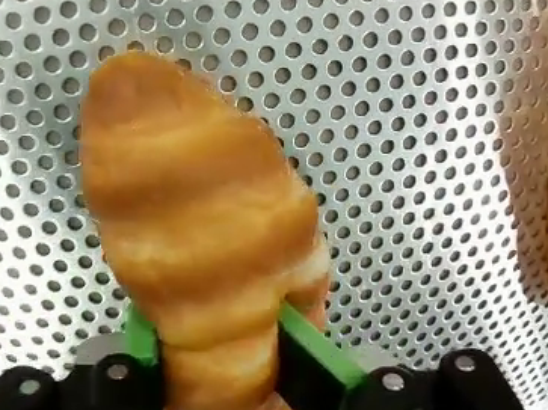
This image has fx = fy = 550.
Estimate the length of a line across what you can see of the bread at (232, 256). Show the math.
Real size ≈ 4.7 cm
Endpoints: (128, 293), (318, 227)
Apparent size = √((318 - 128)² + (293 - 227)²) = 201 px
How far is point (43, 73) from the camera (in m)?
0.147
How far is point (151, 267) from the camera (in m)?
0.113
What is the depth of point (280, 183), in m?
0.122
